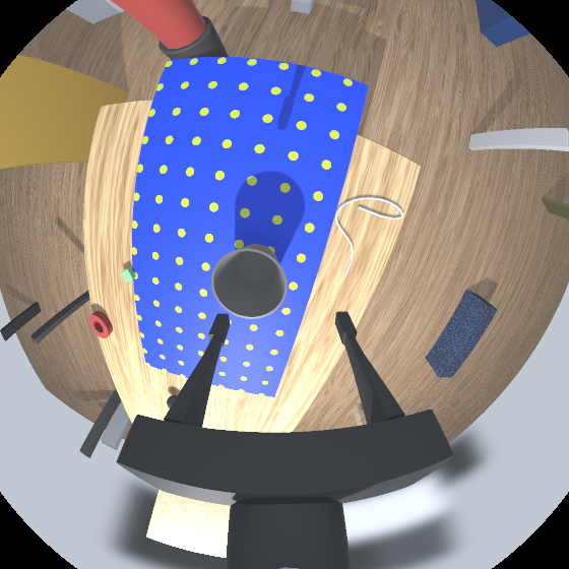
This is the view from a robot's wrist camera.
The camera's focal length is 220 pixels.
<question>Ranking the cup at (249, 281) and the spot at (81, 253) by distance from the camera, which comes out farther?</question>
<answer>Looks like the spot at (81, 253).</answer>
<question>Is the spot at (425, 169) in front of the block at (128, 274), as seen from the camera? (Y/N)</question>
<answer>N</answer>
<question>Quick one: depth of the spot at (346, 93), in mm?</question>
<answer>I'd say 215 mm.</answer>
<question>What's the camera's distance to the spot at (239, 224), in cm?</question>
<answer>It's 29.7 cm away.</answer>
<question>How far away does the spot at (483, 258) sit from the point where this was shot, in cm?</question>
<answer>Maybe 120.7 cm.</answer>
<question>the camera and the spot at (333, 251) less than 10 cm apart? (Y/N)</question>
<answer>N</answer>
